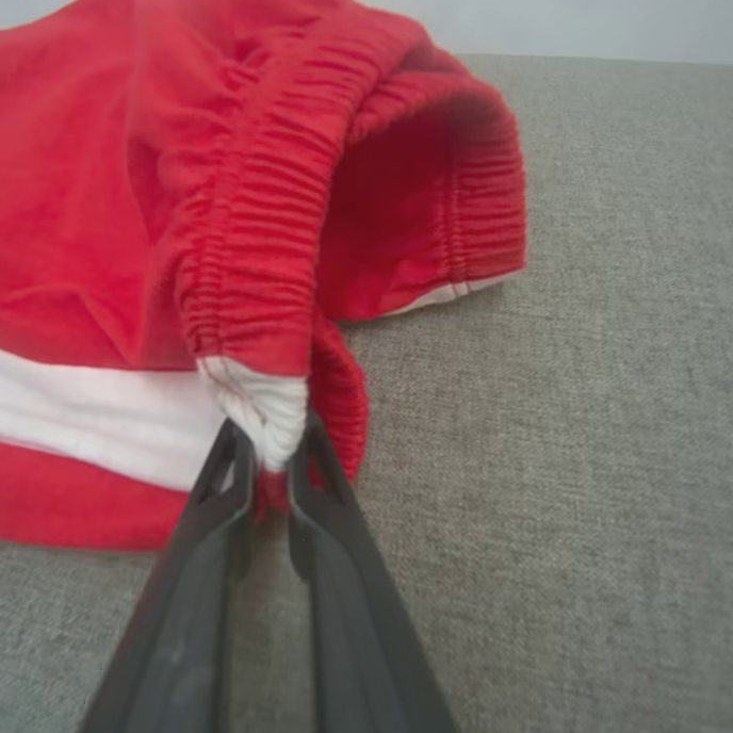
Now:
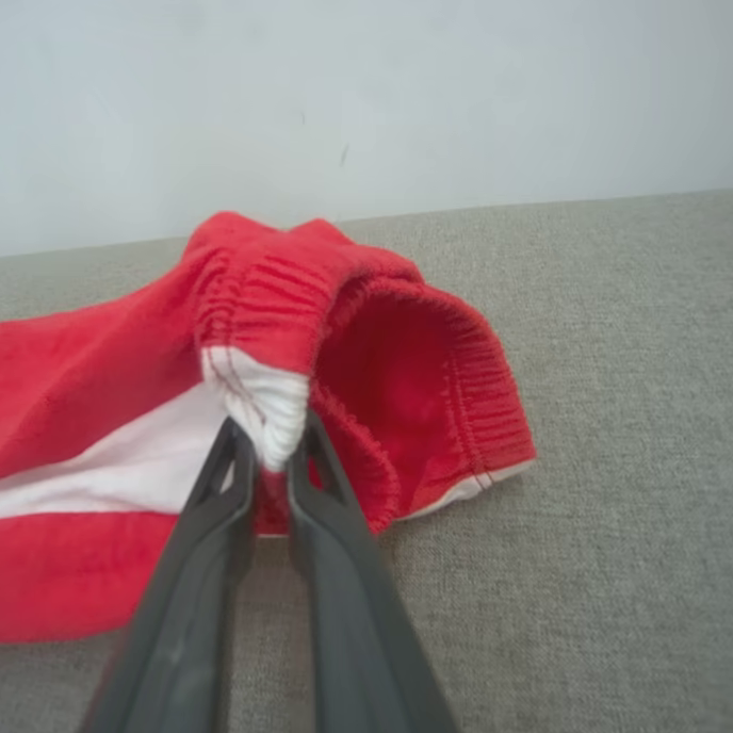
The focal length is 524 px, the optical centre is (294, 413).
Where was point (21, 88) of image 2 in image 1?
out of view
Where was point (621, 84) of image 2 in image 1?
out of view
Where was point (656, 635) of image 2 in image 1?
[627, 433]
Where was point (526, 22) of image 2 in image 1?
out of view
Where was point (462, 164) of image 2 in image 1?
[481, 20]
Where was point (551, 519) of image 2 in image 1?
[528, 319]
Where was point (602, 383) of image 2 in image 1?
[604, 202]
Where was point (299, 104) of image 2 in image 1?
out of view
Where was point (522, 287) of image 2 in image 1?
[531, 112]
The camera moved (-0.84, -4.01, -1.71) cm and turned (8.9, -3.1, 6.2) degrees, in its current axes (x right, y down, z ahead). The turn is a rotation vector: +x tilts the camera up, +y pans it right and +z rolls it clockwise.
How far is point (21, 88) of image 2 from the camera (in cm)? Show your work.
Same point in image 1: out of view, so can't triangulate
Depth ≈ 49.9 cm
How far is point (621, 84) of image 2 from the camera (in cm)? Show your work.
Same point in image 1: out of view, so can't triangulate
Depth ≈ 39.4 cm
